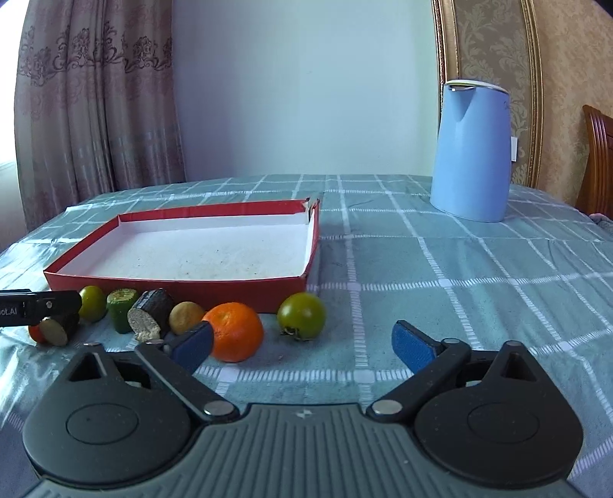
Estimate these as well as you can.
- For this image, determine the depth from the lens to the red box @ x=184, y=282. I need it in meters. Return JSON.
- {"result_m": 0.217}
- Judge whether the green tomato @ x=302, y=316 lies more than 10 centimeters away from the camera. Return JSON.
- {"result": true}
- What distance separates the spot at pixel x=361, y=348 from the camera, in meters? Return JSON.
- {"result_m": 0.194}
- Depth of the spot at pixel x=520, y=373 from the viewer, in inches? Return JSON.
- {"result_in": 2.6}
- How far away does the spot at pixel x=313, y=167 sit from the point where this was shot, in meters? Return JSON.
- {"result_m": 1.197}
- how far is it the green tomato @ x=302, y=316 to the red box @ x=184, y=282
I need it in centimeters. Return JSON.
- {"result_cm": 10.0}
